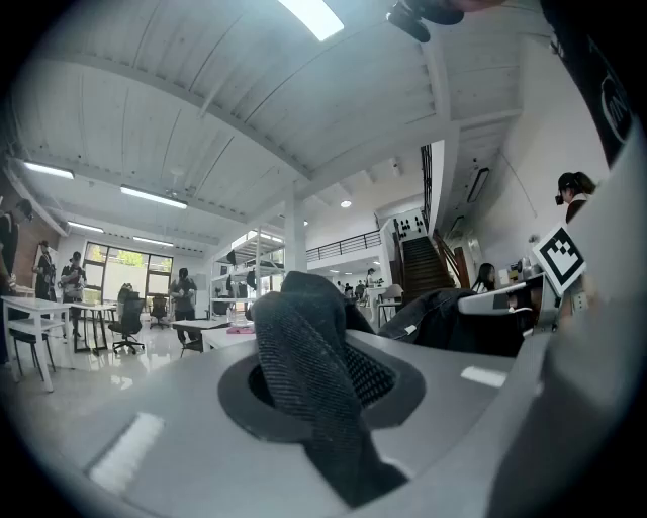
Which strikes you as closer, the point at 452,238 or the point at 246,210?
the point at 246,210

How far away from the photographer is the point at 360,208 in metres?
8.130

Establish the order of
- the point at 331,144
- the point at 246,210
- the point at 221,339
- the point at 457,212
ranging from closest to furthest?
the point at 221,339, the point at 331,144, the point at 246,210, the point at 457,212

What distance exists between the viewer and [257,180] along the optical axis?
232.2 cm

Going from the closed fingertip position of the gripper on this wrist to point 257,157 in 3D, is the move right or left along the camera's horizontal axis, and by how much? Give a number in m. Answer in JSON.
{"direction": "left", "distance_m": 0.894}

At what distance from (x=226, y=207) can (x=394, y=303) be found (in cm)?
397.1

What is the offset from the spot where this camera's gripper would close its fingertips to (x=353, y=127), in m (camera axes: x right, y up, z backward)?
(0.410, 1.655, -1.436)

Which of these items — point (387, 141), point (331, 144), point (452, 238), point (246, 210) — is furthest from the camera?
point (452, 238)

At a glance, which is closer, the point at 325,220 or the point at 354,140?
the point at 354,140

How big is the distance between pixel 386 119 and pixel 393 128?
0.184m

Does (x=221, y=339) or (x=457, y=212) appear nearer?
(x=221, y=339)

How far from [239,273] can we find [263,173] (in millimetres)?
1631

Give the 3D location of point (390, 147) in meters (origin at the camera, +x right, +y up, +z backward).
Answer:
(0.900, 1.386, -1.589)

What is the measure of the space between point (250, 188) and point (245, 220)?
1.024m

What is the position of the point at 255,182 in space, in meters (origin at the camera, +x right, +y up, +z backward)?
(-1.104, 1.266, -2.353)

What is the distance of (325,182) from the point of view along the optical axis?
2213mm

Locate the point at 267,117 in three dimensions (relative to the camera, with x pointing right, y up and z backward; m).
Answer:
(-0.592, 1.571, -1.322)

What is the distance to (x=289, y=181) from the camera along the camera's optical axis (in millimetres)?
2463

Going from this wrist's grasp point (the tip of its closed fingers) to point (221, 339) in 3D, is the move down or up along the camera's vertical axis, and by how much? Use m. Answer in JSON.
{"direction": "down", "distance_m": 0.521}

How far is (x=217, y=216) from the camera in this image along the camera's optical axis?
2.792 meters

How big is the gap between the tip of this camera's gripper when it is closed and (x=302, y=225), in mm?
2380

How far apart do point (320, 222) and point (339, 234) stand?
1.357 meters

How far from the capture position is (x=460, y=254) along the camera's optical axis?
2.464 m

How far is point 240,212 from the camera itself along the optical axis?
3184mm

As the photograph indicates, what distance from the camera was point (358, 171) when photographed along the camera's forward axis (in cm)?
200.0

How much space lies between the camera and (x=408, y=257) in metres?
5.708

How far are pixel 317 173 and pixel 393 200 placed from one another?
6607 millimetres
